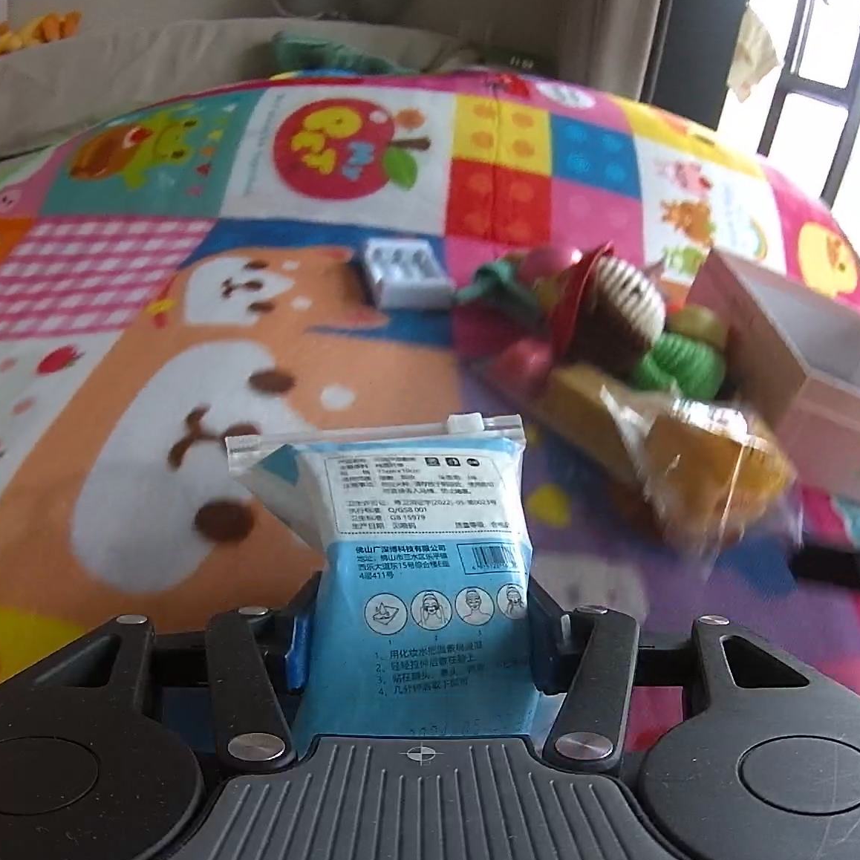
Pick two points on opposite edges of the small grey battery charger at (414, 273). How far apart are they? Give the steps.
True size ≈ 5.4 cm
Edges: (365, 274), (446, 273)
Apparent size = √((446 − 365)² + (274 − 273)²) = 81 px
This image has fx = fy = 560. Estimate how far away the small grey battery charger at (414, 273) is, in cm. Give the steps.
Distance from the camera = focal length × true size ÷ apparent size = 560 × 5.4 ÷ 81 = 37.3 cm
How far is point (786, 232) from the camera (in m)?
0.523
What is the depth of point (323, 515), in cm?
12.6
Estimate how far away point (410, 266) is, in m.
0.363
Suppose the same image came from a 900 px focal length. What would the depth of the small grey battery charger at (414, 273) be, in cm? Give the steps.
Distance from the camera = focal length × true size ÷ apparent size = 900 × 5.4 ÷ 81 = 60.0 cm
